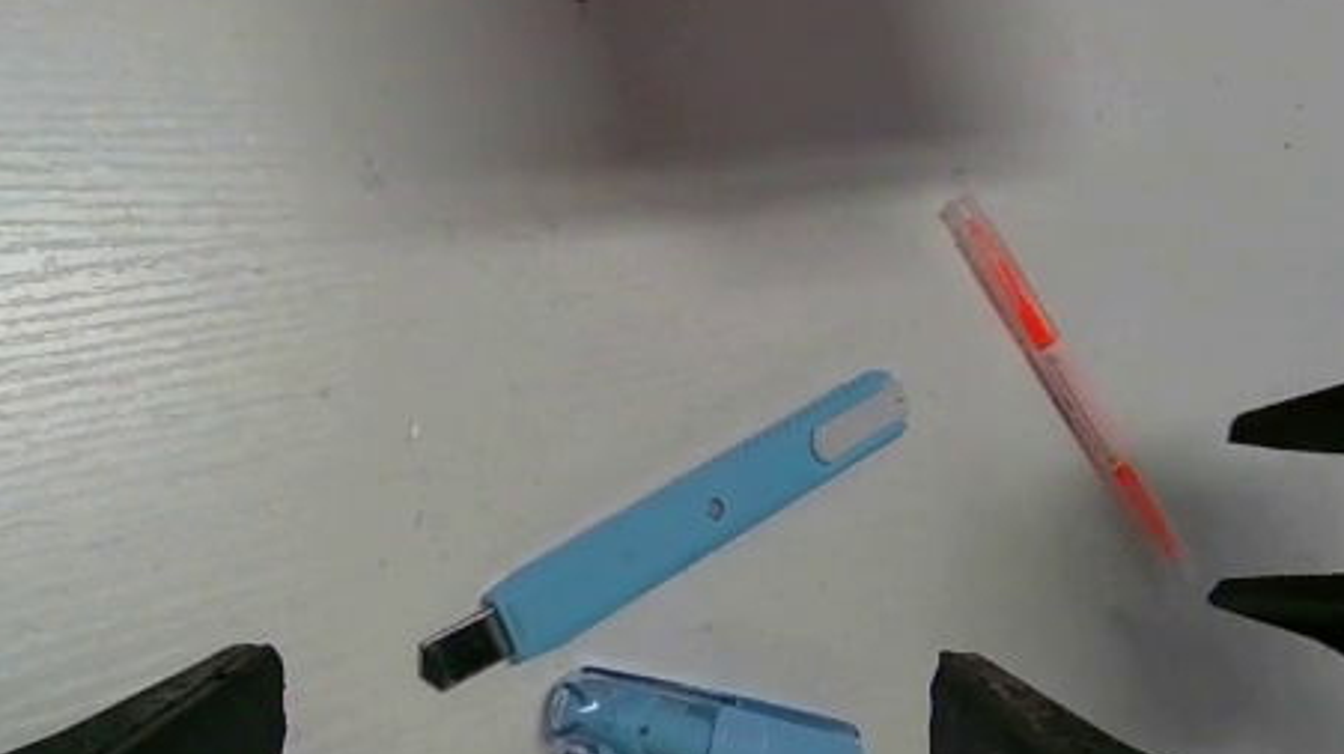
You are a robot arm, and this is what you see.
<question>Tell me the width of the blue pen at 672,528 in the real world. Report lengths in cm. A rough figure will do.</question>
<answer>2 centimetres</answer>
